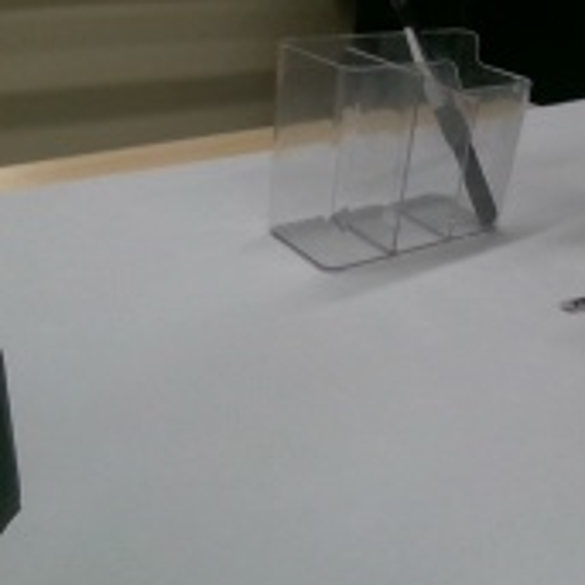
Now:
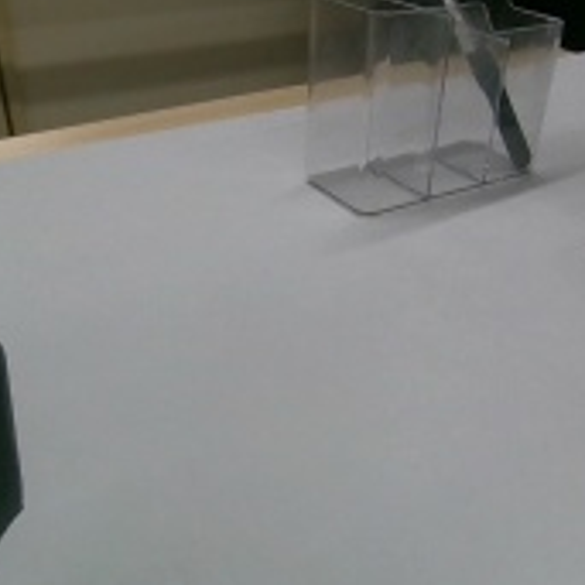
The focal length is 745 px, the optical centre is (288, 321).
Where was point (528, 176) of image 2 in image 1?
[494, 232]
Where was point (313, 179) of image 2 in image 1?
[276, 230]
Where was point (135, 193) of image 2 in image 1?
[91, 238]
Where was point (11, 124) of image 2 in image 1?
out of view
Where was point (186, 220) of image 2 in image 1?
[144, 269]
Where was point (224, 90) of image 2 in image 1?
[187, 125]
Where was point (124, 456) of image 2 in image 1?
[69, 534]
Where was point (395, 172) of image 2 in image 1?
[360, 225]
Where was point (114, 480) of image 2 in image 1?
[57, 562]
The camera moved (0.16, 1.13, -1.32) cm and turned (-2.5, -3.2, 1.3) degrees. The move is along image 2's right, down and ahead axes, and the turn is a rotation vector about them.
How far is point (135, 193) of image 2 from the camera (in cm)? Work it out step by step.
In image 1: (91, 238)
Lens distortion: small
With the camera's turn undone = (91, 238) rotated by (2.5, 3.2, -1.3) degrees = (132, 210)
Shift in y = 210 - 193 = 17 px
Pixels from centre = 210 - 321 = -111 px
Depth = (focal length * move down - pixels from centre * move ahead) / shift = (745 * 1.13 - (-111) * (-1.32)) / 17 = (841.85 - 146.52) / 17 = 695.33 / 17 = 40.9 cm
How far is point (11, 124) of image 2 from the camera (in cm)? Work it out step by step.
In image 1: out of view, so can't triangulate
Depth by eye: about 148.3 cm
